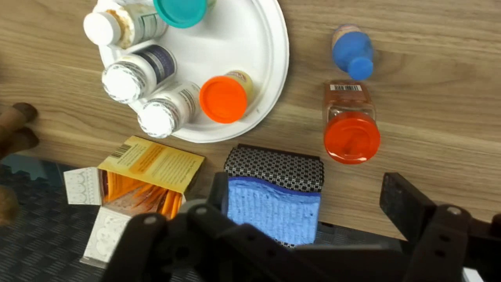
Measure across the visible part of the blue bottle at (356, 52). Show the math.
Real size ≈ 3.3 cm
Edge pixels: (332, 52), (373, 52)
Size in the image = 373 − 332 = 41 px
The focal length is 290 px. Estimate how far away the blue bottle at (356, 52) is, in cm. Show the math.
Depth = focal length × real size ÷ size in the image = 290 × 3.3 ÷ 41 = 23.3 cm
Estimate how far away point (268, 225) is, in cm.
32.7
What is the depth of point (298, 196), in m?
0.312
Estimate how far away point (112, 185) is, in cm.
37.3
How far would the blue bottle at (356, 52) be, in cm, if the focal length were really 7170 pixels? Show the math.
Depth = focal length × real size ÷ size in the image = 7170 × 3.3 ÷ 41 = 577.1 cm
